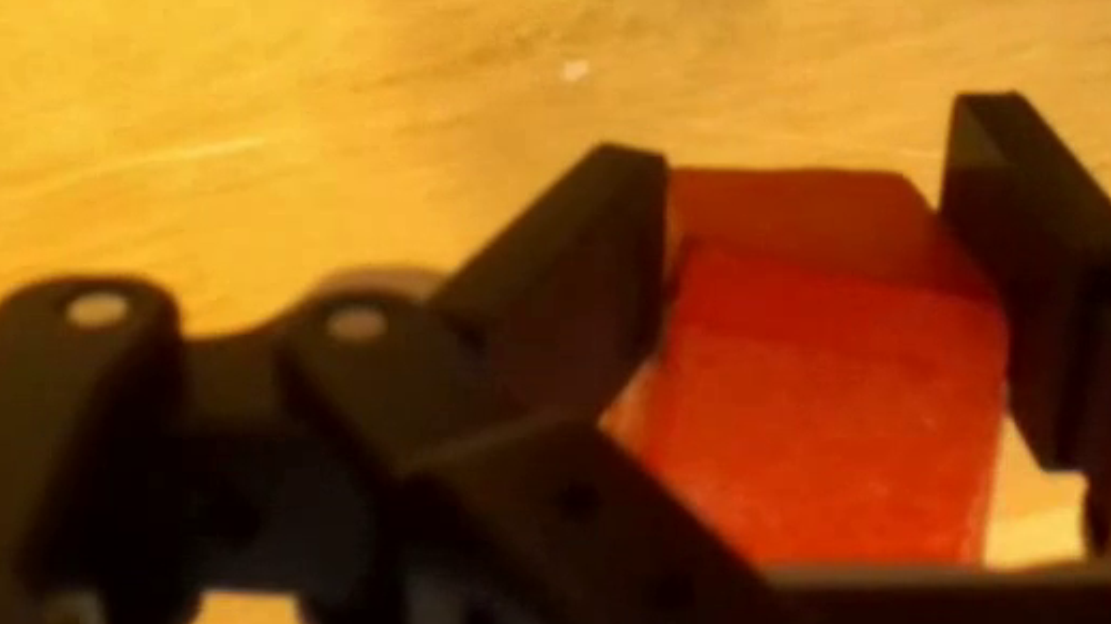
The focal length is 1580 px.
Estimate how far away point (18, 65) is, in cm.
27.2
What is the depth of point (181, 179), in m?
0.283
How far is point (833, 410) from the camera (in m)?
0.142
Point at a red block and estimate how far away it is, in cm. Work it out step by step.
Location: (837, 419)
Endpoints: (650, 364), (1006, 374)
Size in the image = √((1006 − 650)² + (374 − 364)²) = 356 px
Physical size ≈ 3.2 cm
Depth = focal length × physical size / size in the image = 1580 × 3.2 / 356 = 14.2 cm
